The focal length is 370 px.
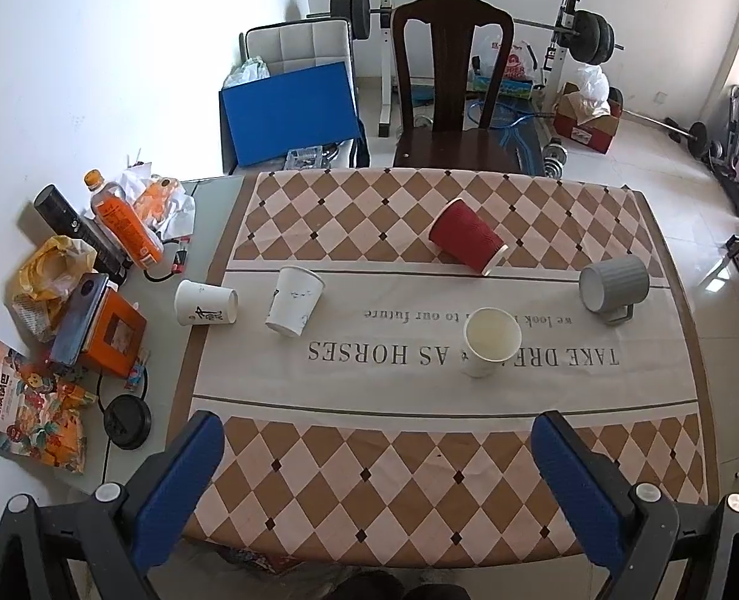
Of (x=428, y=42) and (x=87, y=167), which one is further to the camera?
(x=428, y=42)

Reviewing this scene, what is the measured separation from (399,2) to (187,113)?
1573 millimetres

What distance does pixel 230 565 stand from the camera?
0.84 metres

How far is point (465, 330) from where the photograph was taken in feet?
1.47

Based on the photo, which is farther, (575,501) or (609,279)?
(609,279)

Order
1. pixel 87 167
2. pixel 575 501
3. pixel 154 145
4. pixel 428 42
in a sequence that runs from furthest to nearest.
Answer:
pixel 428 42 > pixel 154 145 > pixel 87 167 > pixel 575 501

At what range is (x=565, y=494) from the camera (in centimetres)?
8.3

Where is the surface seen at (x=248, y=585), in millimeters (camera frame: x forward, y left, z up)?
(815, 359, -838)

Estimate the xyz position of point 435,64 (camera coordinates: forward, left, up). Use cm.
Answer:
(111.2, -23.0, 83.1)

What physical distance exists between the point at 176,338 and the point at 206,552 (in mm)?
781

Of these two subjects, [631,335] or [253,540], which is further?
[631,335]

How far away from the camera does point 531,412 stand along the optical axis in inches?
18.61

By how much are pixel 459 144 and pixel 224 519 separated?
4.421 feet

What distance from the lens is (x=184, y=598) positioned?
779mm

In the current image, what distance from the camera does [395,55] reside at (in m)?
1.09

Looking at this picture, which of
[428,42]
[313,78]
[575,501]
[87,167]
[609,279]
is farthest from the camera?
[428,42]

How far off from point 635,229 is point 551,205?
0.20 m

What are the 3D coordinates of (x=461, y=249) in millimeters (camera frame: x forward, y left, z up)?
(563, -143, 79)

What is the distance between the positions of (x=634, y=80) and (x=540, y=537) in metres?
2.90

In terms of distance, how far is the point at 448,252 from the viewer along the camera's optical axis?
58.9 centimetres

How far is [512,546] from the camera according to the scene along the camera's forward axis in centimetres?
38.1

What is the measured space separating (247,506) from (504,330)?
0.42 metres

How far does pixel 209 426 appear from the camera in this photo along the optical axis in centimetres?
10.4
